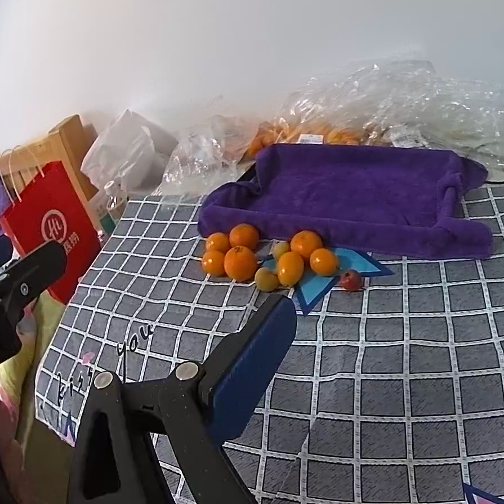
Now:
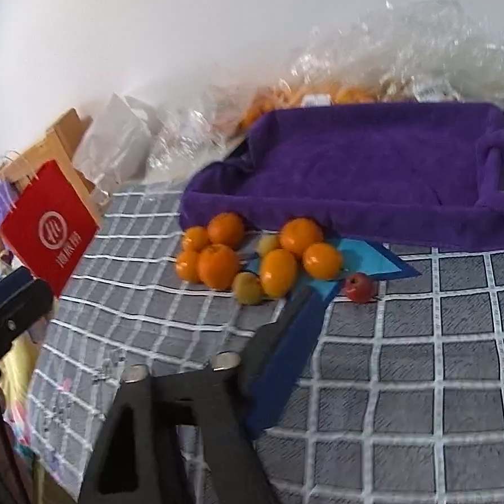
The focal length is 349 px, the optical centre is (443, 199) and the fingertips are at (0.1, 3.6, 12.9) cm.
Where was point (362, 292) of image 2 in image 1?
[353, 283]
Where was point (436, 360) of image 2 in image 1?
[404, 327]
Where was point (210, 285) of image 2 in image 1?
[233, 277]
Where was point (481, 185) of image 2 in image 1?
[439, 213]
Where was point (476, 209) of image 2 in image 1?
[434, 229]
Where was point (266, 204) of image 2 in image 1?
[277, 219]
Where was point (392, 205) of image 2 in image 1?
[374, 224]
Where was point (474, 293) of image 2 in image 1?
[432, 286]
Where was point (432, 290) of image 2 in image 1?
[402, 284]
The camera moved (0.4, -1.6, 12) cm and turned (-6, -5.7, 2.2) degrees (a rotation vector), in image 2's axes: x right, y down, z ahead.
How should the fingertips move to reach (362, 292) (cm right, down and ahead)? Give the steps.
Same point in image 1: (353, 283)
Lens distortion: small
With the camera's turn undone = (353, 283) rotated by (6, 5.7, -2.2) degrees = (393, 246)
Parallax in y = 246 - 292 = -46 px
Pixels from centre = 246 - 199 = 47 px
Depth = (focal length × move down - pixels from centre × move ahead) / parallax = (349 × (-1.6) - 47 × 12) / (-46) = (-558.4 - 564) / (-46) = -1122.4 / (-46) = 24.4 cm
Right of the camera ≈ -5.9 cm
Down from the camera ≈ 6.8 cm
Offset = (right, down, depth) - fingertips = (-5.9, 6.8, 24.4) - (0.1, 3.6, 12.9) = (-6.0, 3.2, 11.5) cm
Would the fingertips close on that exact spot? no
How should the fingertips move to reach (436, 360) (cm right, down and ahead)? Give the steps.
Same point in image 1: (404, 327)
Lens distortion: large, but it has little effect on this depth
With the camera's turn undone = (404, 327) rotated by (6, 5.7, -2.2) degrees = (444, 287)
Parallax in y = 287 - 360 = -73 px
Pixels from centre = 287 - 199 = 88 px
Depth = (focal length × move down - pixels from centre × move ahead) / parallax = (349 × (-1.6) - 88 × 12) / (-73) = (-558.4 - 1056) / (-73) = -1614.4 / (-73) = 22.1 cm
Right of the camera ≈ -0.5 cm
Down from the camera ≈ 11.1 cm
Offset = (right, down, depth) - fingertips = (-0.5, 11.1, 22.1) - (0.1, 3.6, 12.9) = (-0.6, 7.5, 9.2) cm
Would the fingertips close on that exact spot? no
